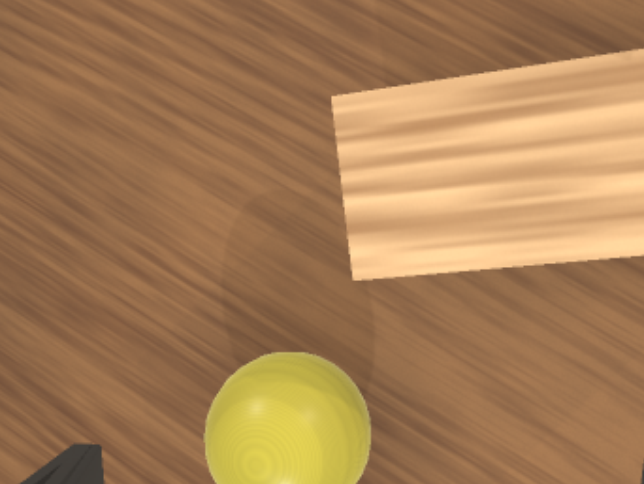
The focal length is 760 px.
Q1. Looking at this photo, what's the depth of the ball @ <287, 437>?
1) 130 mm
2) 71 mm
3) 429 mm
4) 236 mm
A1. 4)

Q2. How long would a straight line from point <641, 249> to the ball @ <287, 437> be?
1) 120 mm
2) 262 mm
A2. 1)

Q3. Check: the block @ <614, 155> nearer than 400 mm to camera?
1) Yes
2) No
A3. 1)

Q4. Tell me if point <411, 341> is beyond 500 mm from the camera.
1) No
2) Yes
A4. 1)

